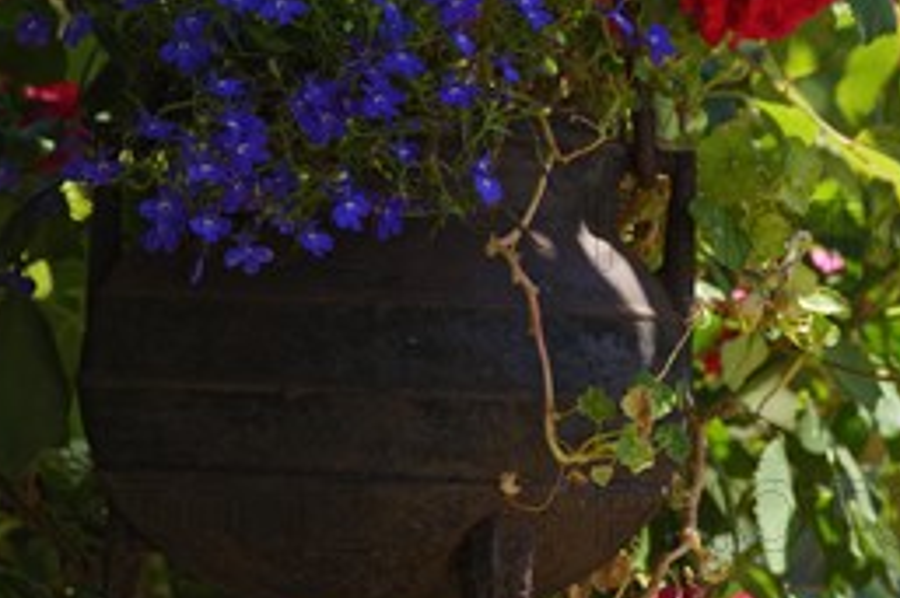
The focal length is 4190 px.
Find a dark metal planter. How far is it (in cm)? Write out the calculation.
Location: (390, 410)
Edge pixels: (103, 473), (684, 347)
Size in pixels = √((684 − 103)² + (473 − 347)²) = 595 px
Real size ≈ 22.2 cm
Depth = focal length × real size / size in pixels = 4190 × 22.2 / 595 = 156.3 cm
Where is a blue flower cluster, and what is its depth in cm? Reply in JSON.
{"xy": [341, 47], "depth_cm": 158.3}
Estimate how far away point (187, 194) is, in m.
1.558
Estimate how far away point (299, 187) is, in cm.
155.4
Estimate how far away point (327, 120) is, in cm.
154.5
